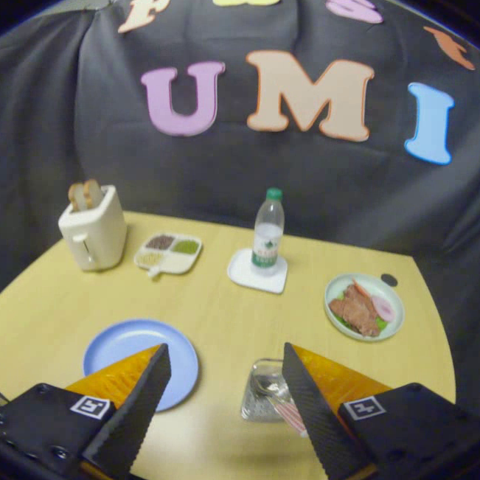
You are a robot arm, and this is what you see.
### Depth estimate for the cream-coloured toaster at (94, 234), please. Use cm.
around 48.0 centimeters

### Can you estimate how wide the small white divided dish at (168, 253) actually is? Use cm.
around 17.2 centimeters

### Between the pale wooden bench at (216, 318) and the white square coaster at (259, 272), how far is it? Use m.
around 0.163 meters

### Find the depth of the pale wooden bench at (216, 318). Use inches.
around 18.1 inches

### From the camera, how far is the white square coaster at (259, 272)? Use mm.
around 552 millimeters

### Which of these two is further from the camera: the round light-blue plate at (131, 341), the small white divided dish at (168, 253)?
the small white divided dish

